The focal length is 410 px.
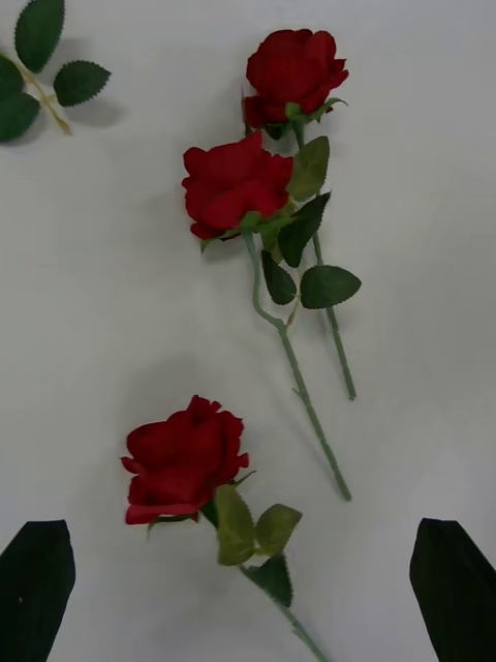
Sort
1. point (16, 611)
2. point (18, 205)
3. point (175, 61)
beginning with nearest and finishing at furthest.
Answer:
point (16, 611) → point (18, 205) → point (175, 61)

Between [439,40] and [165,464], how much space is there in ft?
1.791

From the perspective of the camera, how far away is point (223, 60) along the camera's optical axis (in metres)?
0.363

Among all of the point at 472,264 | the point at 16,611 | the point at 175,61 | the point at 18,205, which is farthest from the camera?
the point at 472,264

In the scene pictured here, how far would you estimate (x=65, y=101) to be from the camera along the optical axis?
297mm

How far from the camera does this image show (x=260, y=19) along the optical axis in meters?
0.381

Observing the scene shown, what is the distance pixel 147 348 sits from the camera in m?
0.311

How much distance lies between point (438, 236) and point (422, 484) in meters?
0.255

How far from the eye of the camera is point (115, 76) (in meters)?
0.326

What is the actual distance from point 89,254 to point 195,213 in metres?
0.086

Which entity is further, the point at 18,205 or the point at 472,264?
the point at 472,264

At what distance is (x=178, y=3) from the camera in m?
0.353

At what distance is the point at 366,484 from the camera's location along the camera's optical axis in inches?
14.35

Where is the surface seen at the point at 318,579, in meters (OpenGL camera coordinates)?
(0.061, -0.210, -0.339)

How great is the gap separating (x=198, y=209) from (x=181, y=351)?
10.9cm

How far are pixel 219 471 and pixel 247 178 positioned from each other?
7.76 inches

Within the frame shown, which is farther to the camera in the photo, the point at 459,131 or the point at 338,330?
the point at 459,131

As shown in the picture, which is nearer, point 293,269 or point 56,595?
point 56,595

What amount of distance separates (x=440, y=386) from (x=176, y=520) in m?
0.283

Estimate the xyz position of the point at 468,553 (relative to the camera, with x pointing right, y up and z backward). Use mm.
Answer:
(49, -49, -87)

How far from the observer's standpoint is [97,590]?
0.920ft

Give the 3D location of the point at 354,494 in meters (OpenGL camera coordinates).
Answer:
(0.097, -0.146, -0.359)

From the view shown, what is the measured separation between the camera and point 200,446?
0.249 metres
